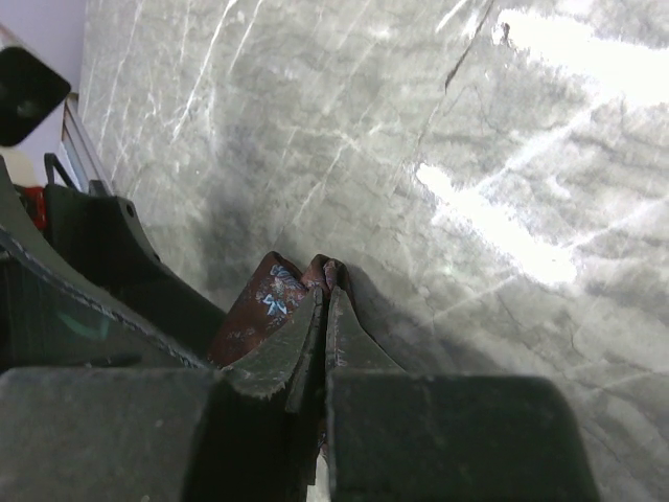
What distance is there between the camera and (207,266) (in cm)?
27.0

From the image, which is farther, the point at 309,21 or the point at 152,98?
the point at 152,98

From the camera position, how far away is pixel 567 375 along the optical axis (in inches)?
4.39

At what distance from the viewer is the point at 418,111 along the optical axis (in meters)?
0.142

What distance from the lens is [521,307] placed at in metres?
0.120

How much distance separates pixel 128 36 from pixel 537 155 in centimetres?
38.8

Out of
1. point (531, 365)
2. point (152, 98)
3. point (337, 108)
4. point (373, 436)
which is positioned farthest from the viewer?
point (152, 98)

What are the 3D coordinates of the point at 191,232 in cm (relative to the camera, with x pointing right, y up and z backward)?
(-10.4, 1.1, -28.4)

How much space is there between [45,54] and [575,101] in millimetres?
633

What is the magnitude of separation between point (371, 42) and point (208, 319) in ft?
0.504

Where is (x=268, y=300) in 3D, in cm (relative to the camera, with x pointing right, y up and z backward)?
(-3.1, -2.1, -16.9)

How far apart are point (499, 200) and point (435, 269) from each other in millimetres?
32

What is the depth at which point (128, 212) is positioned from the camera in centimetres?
22.9

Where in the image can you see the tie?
(268,298)

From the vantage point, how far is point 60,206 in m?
0.189

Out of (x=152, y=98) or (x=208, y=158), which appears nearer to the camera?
(x=208, y=158)

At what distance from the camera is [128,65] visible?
1.208 feet

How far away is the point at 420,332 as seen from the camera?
14.7cm
